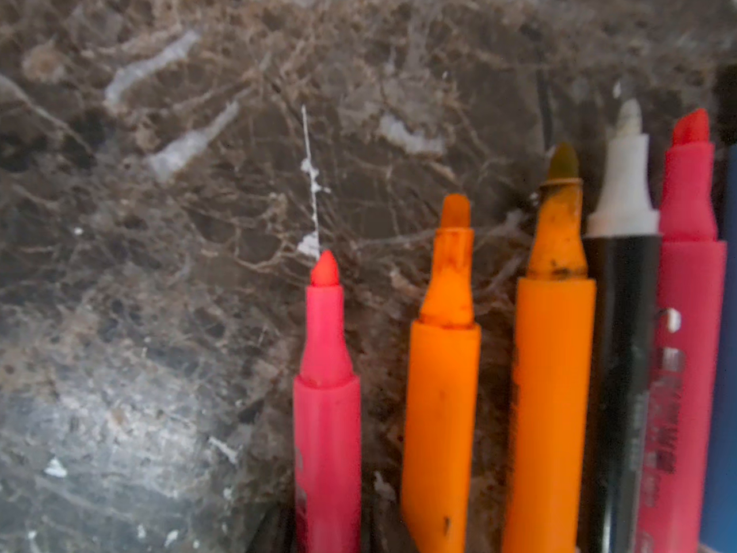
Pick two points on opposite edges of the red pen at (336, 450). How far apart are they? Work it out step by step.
Real size ≈ 1.4 cm
Edge pixels: (295, 451), (360, 450)
Size in pixels = √((360 - 295)² + (451 - 450)²) = 65 px
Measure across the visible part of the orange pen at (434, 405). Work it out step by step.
Real size ≈ 1.4 cm
Edge pixels: (406, 403), (474, 408)
Size in pixels = √((474 - 406)² + (408 - 403)²) = 68 px
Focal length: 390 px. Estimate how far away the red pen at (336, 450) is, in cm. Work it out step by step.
Depth = focal length · real size / size in pixels = 390 · 1.4 / 65 = 8.4 cm
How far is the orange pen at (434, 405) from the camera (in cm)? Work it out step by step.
Depth = focal length · real size / size in pixels = 390 · 1.4 / 68 = 8.0 cm
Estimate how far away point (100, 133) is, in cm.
8.4
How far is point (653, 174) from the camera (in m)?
0.093
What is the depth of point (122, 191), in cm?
8.6
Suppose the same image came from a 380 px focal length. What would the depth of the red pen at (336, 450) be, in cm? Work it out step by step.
Depth = focal length · real size / size in pixels = 380 · 1.4 / 65 = 8.2 cm
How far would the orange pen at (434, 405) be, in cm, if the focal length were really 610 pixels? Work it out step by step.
Depth = focal length · real size / size in pixels = 610 · 1.4 / 68 = 12.6 cm
